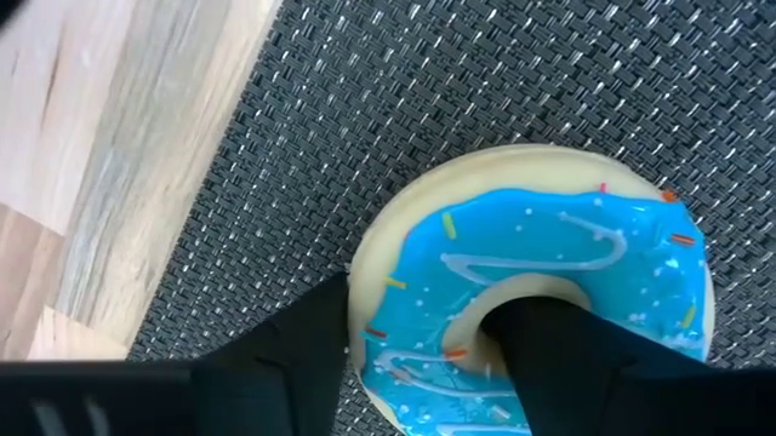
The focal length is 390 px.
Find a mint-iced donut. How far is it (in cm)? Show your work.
Position in the image: (531, 219)
Endpoints: (353, 355), (686, 213)
Span in pixels = √((686 - 353)² + (355 - 213)²) = 362 px
Actual span ≈ 7.2 cm
Depth = focal length · actual span / span in pixels = 390 · 7.2 / 362 = 7.8 cm
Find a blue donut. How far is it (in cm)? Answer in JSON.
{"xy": [602, 240], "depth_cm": 7.1}
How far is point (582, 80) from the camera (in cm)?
8.4
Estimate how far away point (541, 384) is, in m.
0.08
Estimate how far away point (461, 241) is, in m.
0.07
